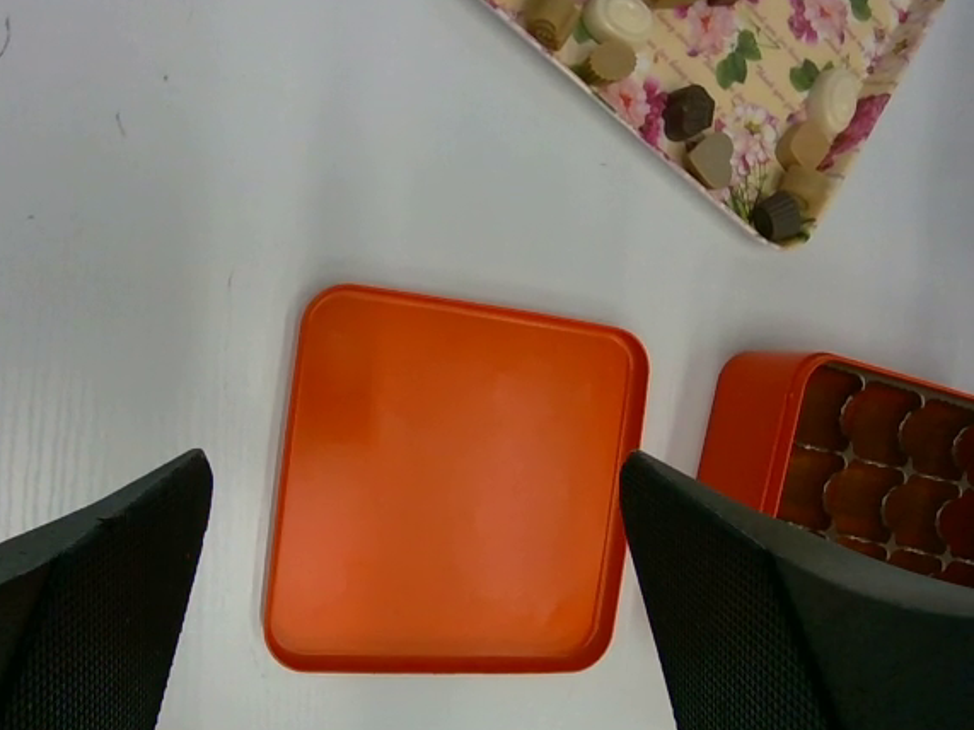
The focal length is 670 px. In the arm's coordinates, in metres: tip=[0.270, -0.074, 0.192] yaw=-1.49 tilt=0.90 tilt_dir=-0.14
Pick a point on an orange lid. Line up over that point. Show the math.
Orange lid: at (459, 434)
Going straight down, the gripper lands at: (317, 426)
Error right in the picture ≈ 0.072 m
Error up in the picture ≈ -0.006 m
Picture right, in the arm's axes = (cos(yaw), sin(yaw)) = (cos(-1.49), sin(-1.49)) = (0.081, -0.997)
Picture up, in the arm's axes = (-sin(yaw), cos(yaw)) = (0.997, 0.081)
Move = error right * picture right + error up * picture up = 0.072 * (0.081, -0.997) + (-0.006) * (0.997, 0.081) = (0.000, -0.072) m
New position = tip + move = (0.270, -0.074) + (0.000, -0.072) = (0.270, -0.146) m
Distance to move = sqrt(0.000^2 + (-0.072)^2) = 0.072 m
Lined up to begin with (within 0.02 m)? 0.072 >= 0.02, so no
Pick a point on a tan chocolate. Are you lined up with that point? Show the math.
Tan chocolate: at (805, 144)
Going straight down, the gripper lands at: (317, 426)
Error right in the picture ≈ 0.270 m
Error up in the picture ≈ 0.155 m
Picture right, in the arm's axes = (cos(yaw), sin(yaw)) = (cos(-1.49), sin(-1.49)) = (0.081, -0.997)
Picture up, in the arm's axes = (-sin(yaw), cos(yaw)) = (0.997, 0.081)
Move = error right * picture right + error up * picture up = 0.270 * (0.081, -0.997) + 0.155 * (0.997, 0.081) = (0.176, -0.257) m
New position = tip + move = (0.270, -0.074) + (0.176, -0.257) = (0.446, -0.331) m
Distance to move = sqrt(0.176^2 + (-0.257)^2) = 0.311 m
Lined up (within 0.02 m)? 0.311 >= 0.02, so no
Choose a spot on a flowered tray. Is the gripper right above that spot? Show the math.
Flowered tray: at (759, 50)
Going straight down, the gripper lands at: (317, 426)
Error right in the picture ≈ 0.244 m
Error up in the picture ≈ 0.207 m
Picture right, in the arm's axes = (cos(yaw), sin(yaw)) = (cos(-1.49), sin(-1.49)) = (0.081, -0.997)
Picture up, in the arm's axes = (-sin(yaw), cos(yaw)) = (0.997, 0.081)
Move = error right * picture right + error up * picture up = 0.244 * (0.081, -0.997) + 0.207 * (0.997, 0.081) = (0.226, -0.227) m
New position = tip + move = (0.270, -0.074) + (0.226, -0.227) = (0.496, -0.301) m
Distance to move = sqrt(0.226^2 + (-0.227)^2) = 0.320 m
Lined up (within 0.02 m)? 0.320 >= 0.02, so no
